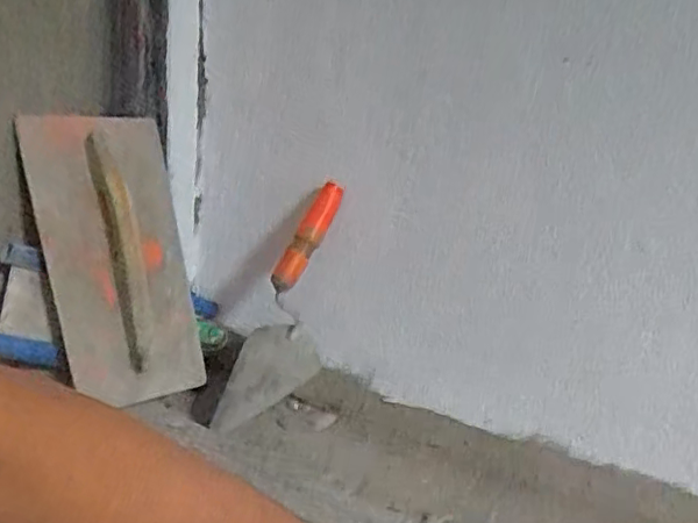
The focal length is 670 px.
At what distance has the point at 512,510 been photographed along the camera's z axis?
77.0 cm

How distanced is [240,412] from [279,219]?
0.252 m

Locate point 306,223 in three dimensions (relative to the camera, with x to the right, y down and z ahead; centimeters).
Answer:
(-5.3, -4.7, 83.2)

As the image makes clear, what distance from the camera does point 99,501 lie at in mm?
309

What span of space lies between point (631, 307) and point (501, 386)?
0.570 feet

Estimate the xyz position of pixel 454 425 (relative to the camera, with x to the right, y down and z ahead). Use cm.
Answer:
(12.8, 20.1, 81.7)

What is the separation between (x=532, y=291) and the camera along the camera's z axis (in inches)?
29.71

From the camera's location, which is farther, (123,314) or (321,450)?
(321,450)

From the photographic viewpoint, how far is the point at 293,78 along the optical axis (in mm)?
721

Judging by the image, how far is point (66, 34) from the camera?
70.2cm

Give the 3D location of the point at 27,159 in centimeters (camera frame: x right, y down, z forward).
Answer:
(-33.5, -10.6, 69.9)

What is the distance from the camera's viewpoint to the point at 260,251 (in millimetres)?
883

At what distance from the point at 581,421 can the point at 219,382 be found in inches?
19.38

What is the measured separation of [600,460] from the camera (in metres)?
0.740

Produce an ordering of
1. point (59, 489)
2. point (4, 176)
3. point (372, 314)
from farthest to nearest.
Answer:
point (372, 314) → point (4, 176) → point (59, 489)

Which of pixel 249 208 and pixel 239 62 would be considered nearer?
pixel 239 62

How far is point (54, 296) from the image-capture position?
0.700 m

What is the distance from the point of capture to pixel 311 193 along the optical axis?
0.815m

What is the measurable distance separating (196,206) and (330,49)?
347 millimetres

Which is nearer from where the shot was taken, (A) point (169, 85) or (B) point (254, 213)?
(A) point (169, 85)

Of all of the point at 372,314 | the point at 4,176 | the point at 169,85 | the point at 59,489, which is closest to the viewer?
the point at 59,489

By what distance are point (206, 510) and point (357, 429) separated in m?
0.555

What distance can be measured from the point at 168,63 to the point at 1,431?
22.35 inches
